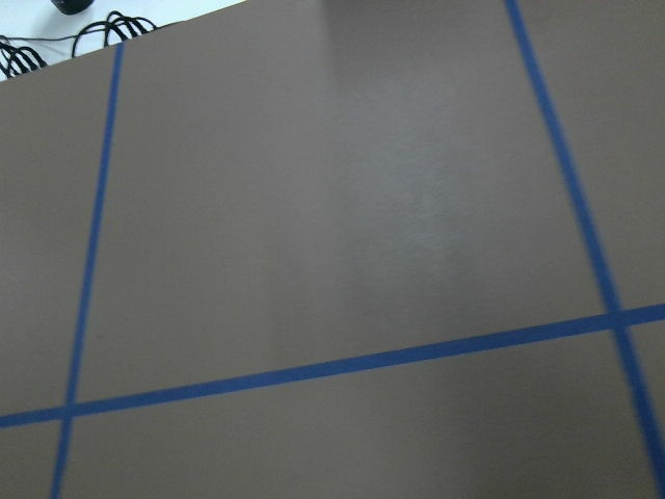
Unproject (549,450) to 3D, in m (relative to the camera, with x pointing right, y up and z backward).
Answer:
(0.126, -0.118, -0.279)

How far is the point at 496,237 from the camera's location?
0.336m

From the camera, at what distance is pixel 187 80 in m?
0.494

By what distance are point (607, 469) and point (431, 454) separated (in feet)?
0.319

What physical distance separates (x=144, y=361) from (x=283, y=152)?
20.7 centimetres

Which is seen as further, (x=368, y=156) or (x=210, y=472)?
(x=368, y=156)

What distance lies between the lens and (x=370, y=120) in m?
0.407

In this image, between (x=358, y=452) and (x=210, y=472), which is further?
(x=210, y=472)

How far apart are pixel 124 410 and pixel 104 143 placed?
274 mm

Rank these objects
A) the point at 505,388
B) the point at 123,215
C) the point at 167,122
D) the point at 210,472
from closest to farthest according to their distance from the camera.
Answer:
the point at 505,388, the point at 210,472, the point at 123,215, the point at 167,122

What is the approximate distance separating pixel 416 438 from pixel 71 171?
42.3cm

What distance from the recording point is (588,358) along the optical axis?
29.1 centimetres

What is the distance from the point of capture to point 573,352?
0.968 feet

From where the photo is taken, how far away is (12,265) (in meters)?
0.464

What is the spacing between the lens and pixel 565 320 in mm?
303

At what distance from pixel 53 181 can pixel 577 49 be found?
502 mm

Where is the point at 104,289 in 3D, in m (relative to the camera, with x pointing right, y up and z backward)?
(-0.200, -0.037, -0.420)

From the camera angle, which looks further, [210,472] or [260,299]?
[260,299]

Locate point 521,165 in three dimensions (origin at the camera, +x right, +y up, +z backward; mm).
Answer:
(138, 60, -352)

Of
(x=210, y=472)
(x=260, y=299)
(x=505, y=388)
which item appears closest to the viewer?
(x=505, y=388)

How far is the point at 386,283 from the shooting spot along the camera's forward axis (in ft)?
1.139

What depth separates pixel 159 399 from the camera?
0.364m

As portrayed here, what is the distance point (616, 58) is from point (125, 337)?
44.4 centimetres
